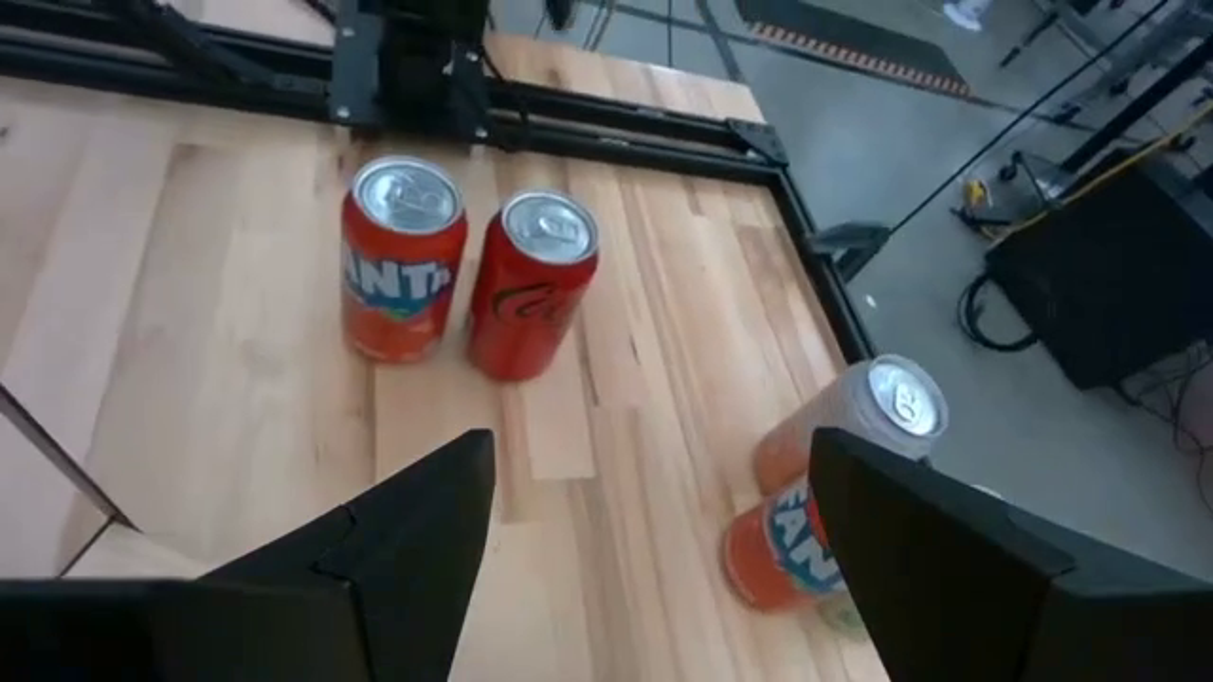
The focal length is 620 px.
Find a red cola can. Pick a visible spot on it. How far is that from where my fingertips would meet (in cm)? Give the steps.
Where the fingertips would meet: pixel (662, 451), depth: about 10.9 cm
Red cola can: pixel (541, 237), depth: about 32.9 cm
Ahead = object depth - fingertip depth = 32.9 - 10.9 = 22.0 cm
Right of the fingertips: about -4.3 cm
Down from the fingertips: about -7.7 cm
Straight-line distance = sqrt(ahead^2 + right^2 + down^2) = sqrt(22.0^2 + (-4.3)^2 + (-7.7)^2) = 23.7 cm
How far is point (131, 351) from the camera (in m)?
0.345
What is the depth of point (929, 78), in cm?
315.2
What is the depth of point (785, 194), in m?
0.626
